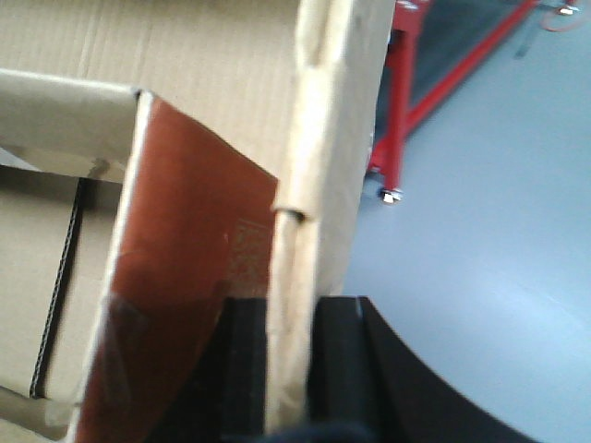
The depth of the surface at (x=131, y=123) is 14.8 centimeters.
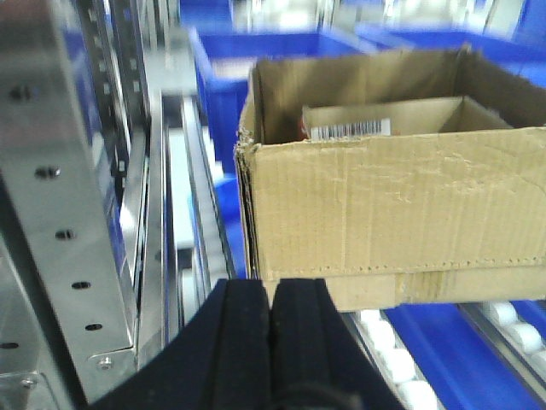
The depth of the barcode label at (x=350, y=130) is 50.3 centimeters.
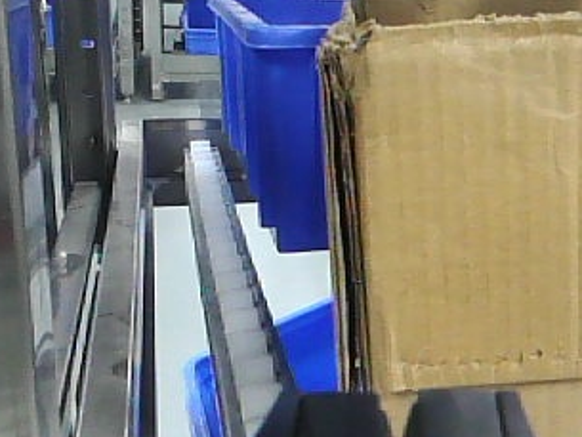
The depth of the surface at (x=109, y=98) is 89.5 centimeters.
